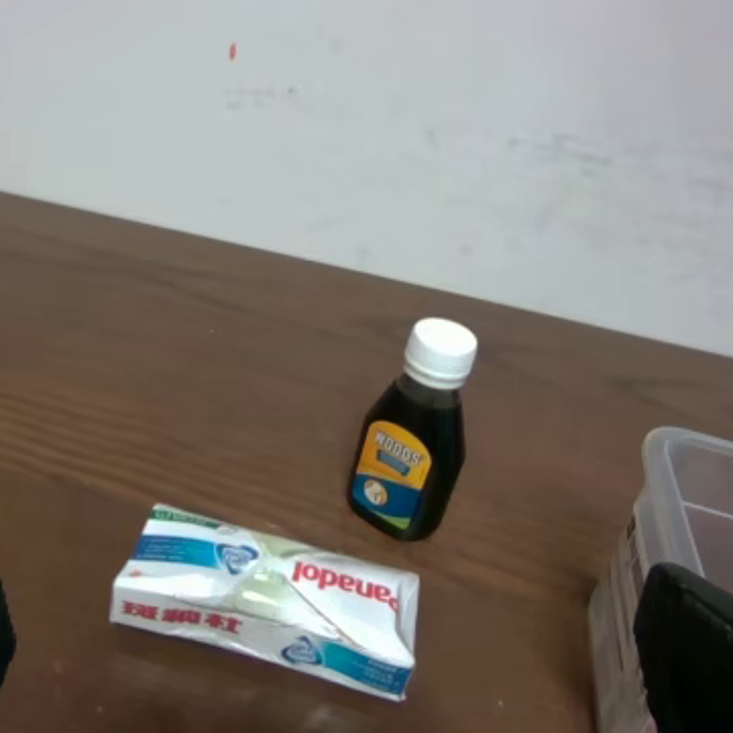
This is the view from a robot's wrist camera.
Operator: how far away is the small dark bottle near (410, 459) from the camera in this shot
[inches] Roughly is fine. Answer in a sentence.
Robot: The small dark bottle near (410, 459) has a depth from the camera of 12in.
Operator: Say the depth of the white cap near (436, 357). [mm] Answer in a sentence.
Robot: The distance from the camera to the white cap near (436, 357) is 290mm.
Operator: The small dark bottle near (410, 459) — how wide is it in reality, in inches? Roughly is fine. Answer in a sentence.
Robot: The small dark bottle near (410, 459) is approximately 2in in width.
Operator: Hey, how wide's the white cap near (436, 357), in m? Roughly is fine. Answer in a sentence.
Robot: Edge to edge, the white cap near (436, 357) spans 0.03m.
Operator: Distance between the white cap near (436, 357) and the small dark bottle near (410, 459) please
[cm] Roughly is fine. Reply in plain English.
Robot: Straight-line distance, the white cap near (436, 357) to the small dark bottle near (410, 459): 5cm.
